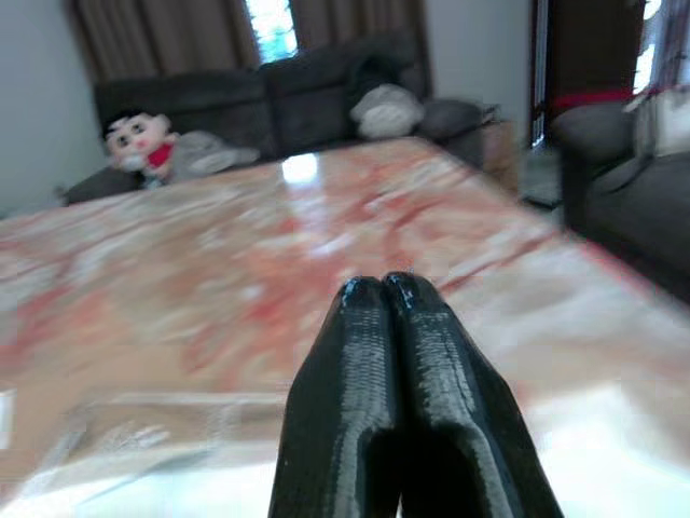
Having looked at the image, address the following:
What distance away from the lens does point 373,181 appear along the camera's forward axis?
0.651m

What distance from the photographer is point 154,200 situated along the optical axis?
815 mm

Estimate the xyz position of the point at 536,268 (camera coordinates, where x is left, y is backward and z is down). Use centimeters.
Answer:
(-16.0, -36.9, 0.9)

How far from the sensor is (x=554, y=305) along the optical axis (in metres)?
0.319

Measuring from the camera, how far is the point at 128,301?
1.426 feet

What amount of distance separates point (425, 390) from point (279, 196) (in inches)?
24.25

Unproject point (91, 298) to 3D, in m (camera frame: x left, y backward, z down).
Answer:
(0.270, -0.454, 0.043)

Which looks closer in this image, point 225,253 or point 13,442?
point 13,442

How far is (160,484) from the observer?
8.96 inches

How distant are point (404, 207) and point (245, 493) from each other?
0.385 m

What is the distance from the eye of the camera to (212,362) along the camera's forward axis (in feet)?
1.060

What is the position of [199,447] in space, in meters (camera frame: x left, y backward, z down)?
(0.085, -0.247, 0.108)

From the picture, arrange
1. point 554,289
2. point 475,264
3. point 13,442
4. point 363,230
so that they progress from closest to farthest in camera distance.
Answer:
point 13,442 < point 554,289 < point 475,264 < point 363,230

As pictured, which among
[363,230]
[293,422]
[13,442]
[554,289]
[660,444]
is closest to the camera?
[293,422]

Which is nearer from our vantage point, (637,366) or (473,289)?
(637,366)

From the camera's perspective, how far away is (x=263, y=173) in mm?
826

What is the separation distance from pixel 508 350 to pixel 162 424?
22.2cm

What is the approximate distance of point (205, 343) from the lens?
34.7cm

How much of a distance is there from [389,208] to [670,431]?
1.224 ft

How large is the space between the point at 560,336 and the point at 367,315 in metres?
0.262

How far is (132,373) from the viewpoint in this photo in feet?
1.002

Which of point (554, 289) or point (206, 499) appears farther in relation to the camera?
point (554, 289)

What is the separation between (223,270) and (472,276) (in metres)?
0.254
